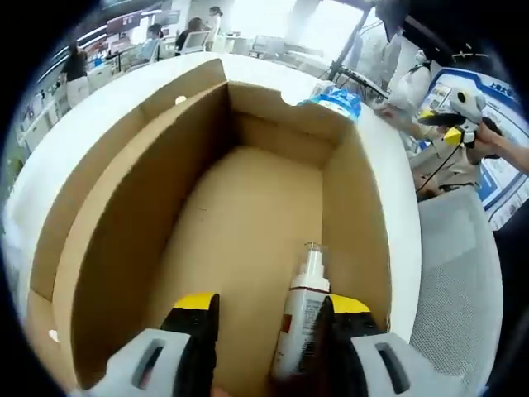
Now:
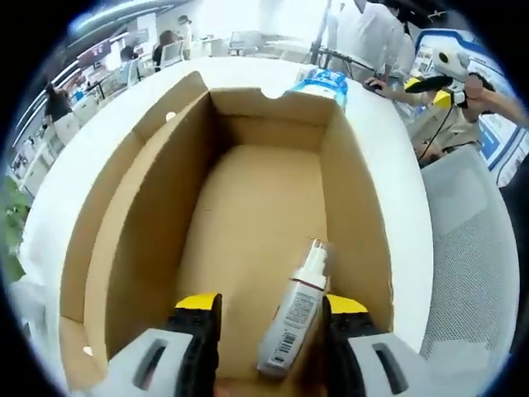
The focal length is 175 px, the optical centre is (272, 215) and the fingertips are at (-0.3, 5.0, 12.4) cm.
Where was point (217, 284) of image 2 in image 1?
[206, 282]
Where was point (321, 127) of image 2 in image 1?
[330, 143]
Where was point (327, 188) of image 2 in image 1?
[328, 203]
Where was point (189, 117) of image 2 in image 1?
[201, 104]
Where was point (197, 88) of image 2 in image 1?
[216, 76]
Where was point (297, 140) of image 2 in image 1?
[305, 152]
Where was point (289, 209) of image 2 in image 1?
[286, 220]
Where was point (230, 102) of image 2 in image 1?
[246, 99]
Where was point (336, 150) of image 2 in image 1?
[345, 167]
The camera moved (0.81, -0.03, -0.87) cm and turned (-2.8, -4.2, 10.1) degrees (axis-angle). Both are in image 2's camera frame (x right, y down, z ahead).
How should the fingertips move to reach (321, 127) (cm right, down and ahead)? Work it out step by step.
Match in image 1: (330, 143)
Lens distortion: too large to triangulate
Estimated depth: about 19.5 cm
Right of the camera: about 6.2 cm
Down from the camera: about -11.1 cm
Offset = (right, down, depth) - fingertips = (6.2, -11.1, 19.5) - (-0.3, 5.0, 12.4) = (6.5, -16.1, 7.1) cm
If I closed now, would that point be between the fingertips? no
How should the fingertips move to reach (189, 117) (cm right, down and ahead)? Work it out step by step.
Match in image 1: (201, 104)
Lens distortion: too large to triangulate
Estimated depth: about 13.8 cm
Right of the camera: about -8.1 cm
Down from the camera: about -9.7 cm
Offset = (right, down, depth) - fingertips = (-8.1, -9.7, 13.8) - (-0.3, 5.0, 12.4) = (-7.8, -14.7, 1.4) cm
If I closed now, would that point be between the fingertips? no
